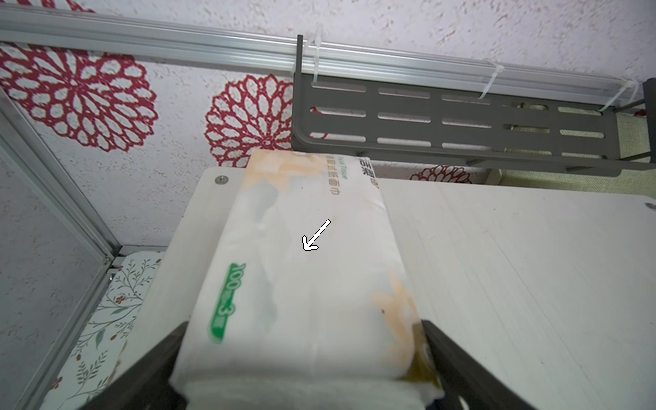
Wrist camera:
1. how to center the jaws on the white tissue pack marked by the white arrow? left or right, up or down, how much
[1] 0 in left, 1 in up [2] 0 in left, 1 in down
[1]
